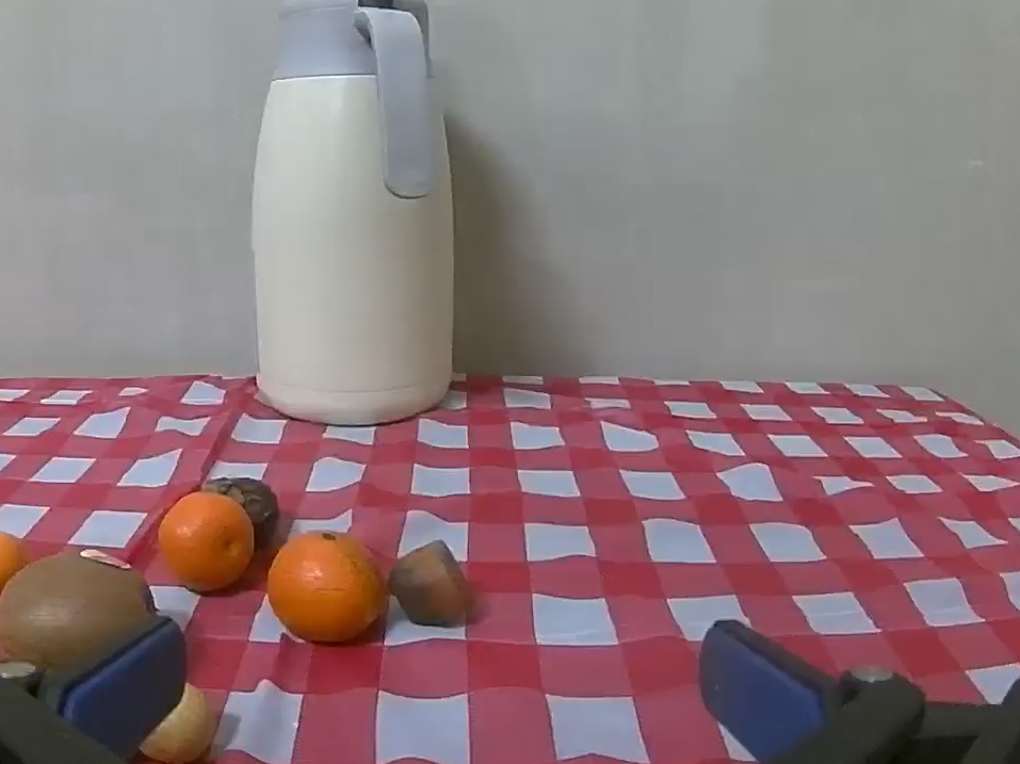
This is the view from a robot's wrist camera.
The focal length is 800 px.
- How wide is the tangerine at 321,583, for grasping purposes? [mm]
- 42 mm
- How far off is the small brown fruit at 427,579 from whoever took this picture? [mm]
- 284 mm
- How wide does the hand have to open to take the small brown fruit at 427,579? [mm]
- 25 mm
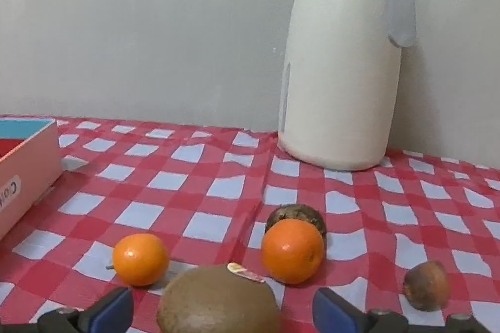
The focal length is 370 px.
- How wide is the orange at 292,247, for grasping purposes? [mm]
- 37 mm
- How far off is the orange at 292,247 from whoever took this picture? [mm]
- 209 mm
